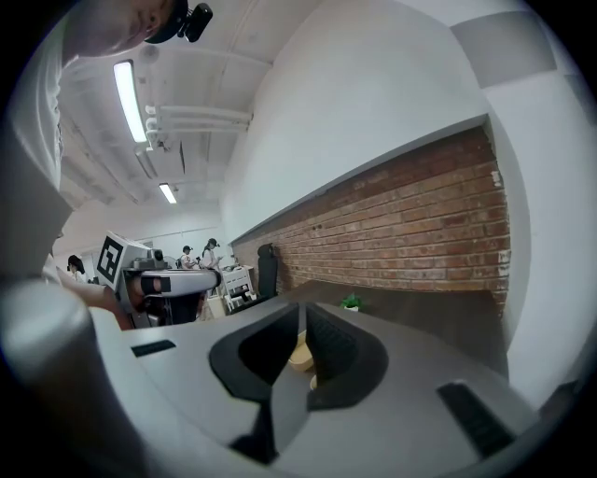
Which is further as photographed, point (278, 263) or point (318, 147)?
point (278, 263)

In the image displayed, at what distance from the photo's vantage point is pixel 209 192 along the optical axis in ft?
12.85

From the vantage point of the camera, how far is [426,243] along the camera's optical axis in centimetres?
53.1

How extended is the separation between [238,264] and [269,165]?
3.38 meters

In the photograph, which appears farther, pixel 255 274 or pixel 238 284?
pixel 255 274

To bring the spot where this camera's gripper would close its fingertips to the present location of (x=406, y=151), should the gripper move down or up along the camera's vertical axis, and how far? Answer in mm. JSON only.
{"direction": "up", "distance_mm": 417}

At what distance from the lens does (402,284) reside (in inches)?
25.30

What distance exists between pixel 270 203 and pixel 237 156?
5.201ft

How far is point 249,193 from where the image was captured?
5.996 ft

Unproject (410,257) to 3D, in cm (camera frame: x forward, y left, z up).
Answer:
(59.8, -53.2, -11.2)

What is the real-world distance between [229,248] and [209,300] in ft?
8.16

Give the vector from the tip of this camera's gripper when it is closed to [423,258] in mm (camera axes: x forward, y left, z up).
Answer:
(441, -580, -59)

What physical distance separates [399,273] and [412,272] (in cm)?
7.1

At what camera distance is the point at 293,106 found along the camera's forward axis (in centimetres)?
86.0

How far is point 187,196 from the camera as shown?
143.21 inches

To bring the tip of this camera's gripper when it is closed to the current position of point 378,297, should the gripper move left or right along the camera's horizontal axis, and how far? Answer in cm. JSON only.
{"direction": "right", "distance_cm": 40.1}

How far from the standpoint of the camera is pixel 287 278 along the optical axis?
1.65 meters

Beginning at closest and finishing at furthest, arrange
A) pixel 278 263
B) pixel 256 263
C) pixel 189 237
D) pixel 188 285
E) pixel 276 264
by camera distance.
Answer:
pixel 188 285 < pixel 276 264 < pixel 278 263 < pixel 256 263 < pixel 189 237

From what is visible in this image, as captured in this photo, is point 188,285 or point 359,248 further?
point 359,248

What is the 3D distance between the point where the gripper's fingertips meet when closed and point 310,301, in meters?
0.81

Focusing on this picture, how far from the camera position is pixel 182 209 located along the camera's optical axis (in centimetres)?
373.6

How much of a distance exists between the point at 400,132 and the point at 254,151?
162.1cm

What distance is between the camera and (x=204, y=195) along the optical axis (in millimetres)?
3978

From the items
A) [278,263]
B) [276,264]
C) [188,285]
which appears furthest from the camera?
[278,263]

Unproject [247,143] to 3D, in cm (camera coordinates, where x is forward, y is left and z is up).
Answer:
(167.7, 78.5, 127.2)

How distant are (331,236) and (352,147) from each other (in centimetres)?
59.8

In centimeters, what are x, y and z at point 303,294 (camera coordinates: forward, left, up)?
(95.3, 0.3, -42.6)
